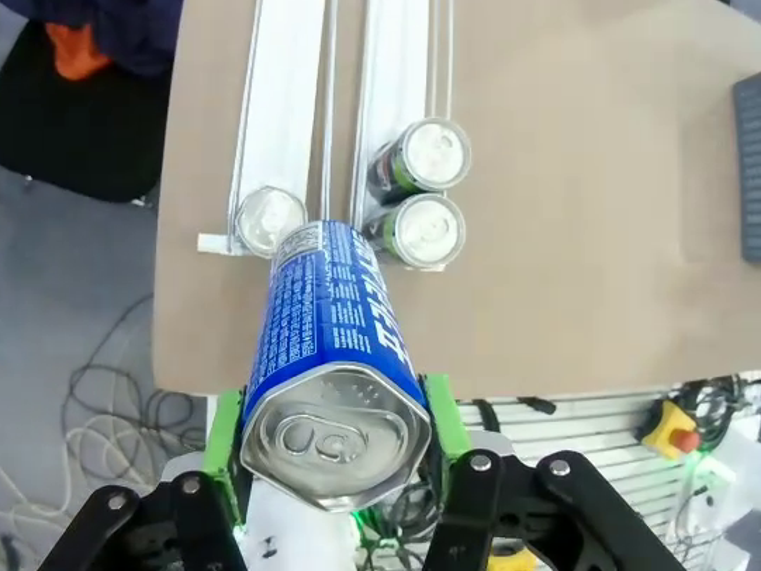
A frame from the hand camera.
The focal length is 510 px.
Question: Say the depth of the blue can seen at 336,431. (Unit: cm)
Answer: around 12.7 centimeters

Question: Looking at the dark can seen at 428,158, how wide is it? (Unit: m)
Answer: around 0.049 meters

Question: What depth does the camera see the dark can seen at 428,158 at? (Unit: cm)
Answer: around 36.5 centimeters

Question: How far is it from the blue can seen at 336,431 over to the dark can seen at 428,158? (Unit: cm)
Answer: around 27.8 centimeters

